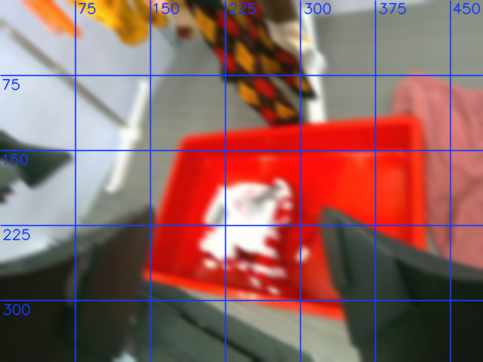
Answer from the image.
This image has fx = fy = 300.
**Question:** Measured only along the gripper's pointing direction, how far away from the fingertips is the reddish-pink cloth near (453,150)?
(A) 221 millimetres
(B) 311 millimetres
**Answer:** A

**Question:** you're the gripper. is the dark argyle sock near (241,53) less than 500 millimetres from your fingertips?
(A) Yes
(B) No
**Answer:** A

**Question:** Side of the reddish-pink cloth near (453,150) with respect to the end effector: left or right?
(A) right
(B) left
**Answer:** A

